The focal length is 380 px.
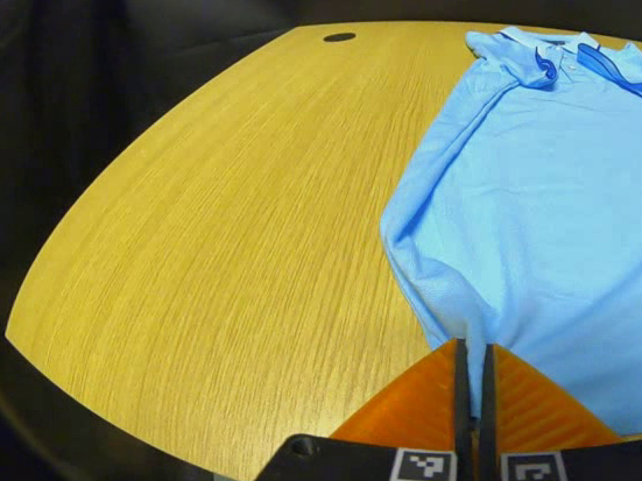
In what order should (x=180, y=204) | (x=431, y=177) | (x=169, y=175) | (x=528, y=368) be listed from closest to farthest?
(x=528, y=368) < (x=431, y=177) < (x=180, y=204) < (x=169, y=175)

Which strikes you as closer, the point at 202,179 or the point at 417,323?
the point at 417,323

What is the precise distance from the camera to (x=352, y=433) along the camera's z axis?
3.65 inches

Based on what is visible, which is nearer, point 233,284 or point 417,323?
point 417,323

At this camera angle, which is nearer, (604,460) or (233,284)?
(604,460)

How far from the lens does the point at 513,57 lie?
338 millimetres

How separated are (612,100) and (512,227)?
0.763 feet

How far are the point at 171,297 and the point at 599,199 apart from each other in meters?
0.262

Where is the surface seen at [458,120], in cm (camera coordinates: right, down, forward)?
(10.3, -10.7, 26.2)

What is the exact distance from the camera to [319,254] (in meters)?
0.202

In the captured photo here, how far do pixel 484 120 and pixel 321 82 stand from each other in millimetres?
203

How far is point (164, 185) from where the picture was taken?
285 millimetres

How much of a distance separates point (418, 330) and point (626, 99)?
1.094 feet

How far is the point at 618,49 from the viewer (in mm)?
375

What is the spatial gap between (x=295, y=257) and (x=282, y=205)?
5.0 cm

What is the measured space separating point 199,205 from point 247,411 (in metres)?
0.160

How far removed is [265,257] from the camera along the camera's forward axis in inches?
8.23

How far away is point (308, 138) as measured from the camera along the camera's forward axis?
294 mm

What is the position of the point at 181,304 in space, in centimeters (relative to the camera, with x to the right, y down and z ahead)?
(-8.1, 4.0, 19.7)

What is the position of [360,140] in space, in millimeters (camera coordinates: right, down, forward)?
(27, -86, 277)

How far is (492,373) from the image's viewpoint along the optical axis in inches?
4.42

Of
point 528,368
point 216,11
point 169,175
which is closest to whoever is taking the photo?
point 528,368

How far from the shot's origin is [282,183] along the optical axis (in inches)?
10.06
